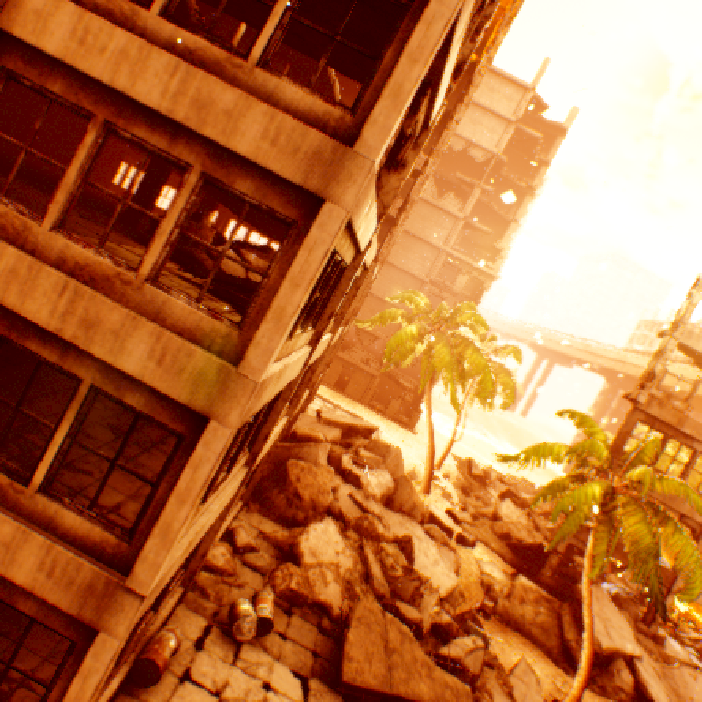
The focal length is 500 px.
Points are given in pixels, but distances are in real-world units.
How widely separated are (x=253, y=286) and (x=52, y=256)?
5.91 m

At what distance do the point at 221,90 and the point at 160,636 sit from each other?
9.52 metres

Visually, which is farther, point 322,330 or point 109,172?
point 109,172

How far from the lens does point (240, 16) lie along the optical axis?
10.4 meters

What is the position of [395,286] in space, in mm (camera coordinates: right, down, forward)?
(3887, -5818, 43958)

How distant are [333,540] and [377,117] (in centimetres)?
1314

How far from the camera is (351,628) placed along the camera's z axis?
12424 millimetres

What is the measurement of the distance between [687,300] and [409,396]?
2628 cm

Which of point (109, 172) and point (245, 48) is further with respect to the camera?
point (109, 172)

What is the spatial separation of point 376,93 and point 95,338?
4.56 meters

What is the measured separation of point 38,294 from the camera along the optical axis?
6.24 metres

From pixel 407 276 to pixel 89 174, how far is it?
127ft

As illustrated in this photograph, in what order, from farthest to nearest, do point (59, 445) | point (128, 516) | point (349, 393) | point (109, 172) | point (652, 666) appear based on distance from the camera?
1. point (349, 393)
2. point (109, 172)
3. point (652, 666)
4. point (128, 516)
5. point (59, 445)

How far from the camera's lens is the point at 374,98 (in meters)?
5.91

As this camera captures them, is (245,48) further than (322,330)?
Yes

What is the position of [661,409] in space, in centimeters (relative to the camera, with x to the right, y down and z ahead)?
(1291, 235, 2112)

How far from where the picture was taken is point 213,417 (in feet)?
20.5

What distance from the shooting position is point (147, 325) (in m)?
6.20

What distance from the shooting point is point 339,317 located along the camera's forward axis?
16.0m

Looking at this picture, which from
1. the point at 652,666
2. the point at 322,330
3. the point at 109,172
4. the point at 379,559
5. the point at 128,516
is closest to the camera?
the point at 128,516

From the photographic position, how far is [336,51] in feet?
31.7

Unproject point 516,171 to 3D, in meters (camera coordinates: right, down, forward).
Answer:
(17.44, -19.05, 51.63)

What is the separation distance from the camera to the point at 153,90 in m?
5.92
